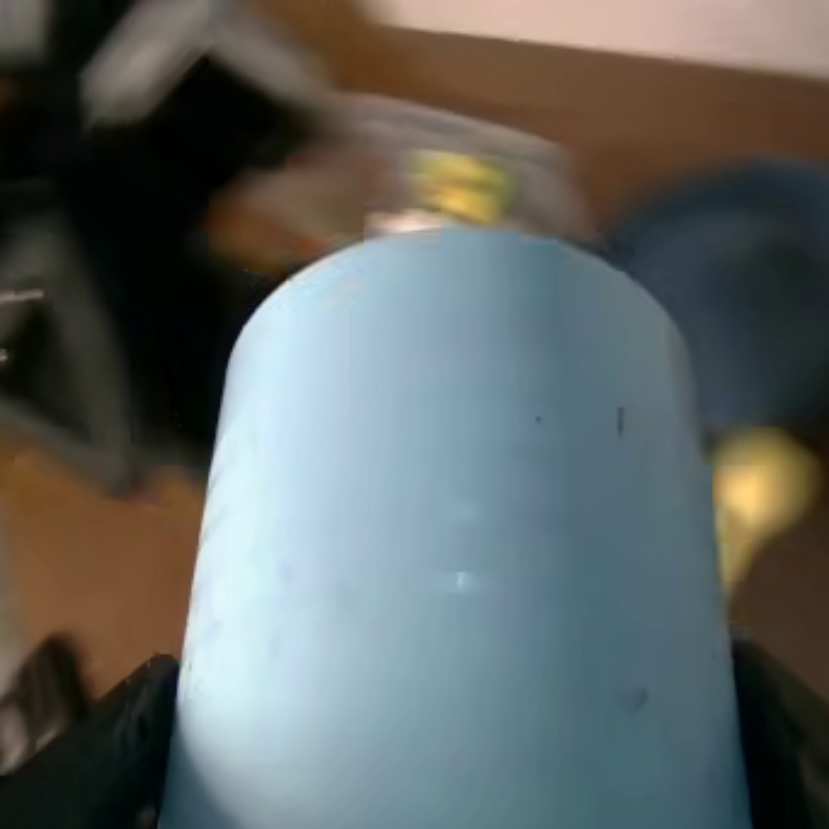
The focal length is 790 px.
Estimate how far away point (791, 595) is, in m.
0.39
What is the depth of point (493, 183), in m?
0.63
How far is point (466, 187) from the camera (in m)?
0.66
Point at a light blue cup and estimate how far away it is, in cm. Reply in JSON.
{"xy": [454, 486], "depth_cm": 8.1}
